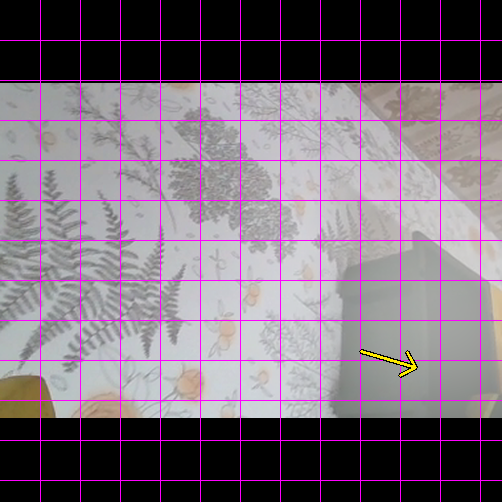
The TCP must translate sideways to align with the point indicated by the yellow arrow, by 8 cm right.
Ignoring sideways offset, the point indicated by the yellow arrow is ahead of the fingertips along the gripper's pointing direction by 19 cm.
